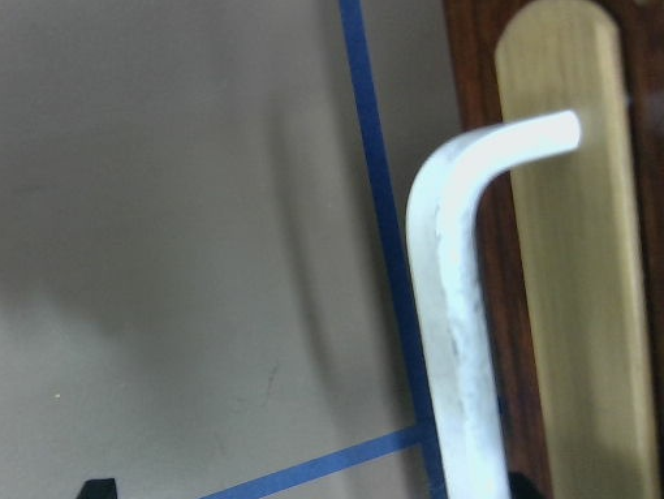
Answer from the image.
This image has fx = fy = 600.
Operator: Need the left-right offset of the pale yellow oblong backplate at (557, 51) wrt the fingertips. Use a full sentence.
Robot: The off-center distance of the pale yellow oblong backplate at (557, 51) from the gripper centerline is 0.059 meters right.
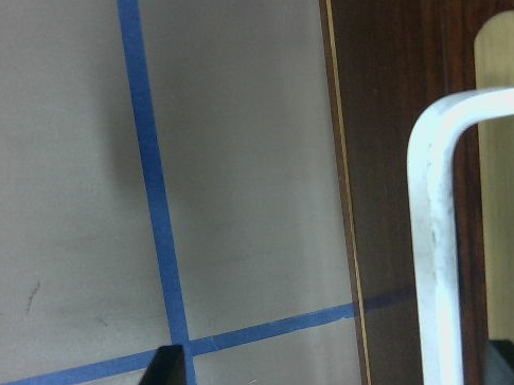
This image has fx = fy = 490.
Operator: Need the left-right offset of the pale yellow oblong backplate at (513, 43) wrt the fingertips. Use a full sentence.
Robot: The off-center distance of the pale yellow oblong backplate at (513, 43) from the gripper centerline is 0.052 meters right.
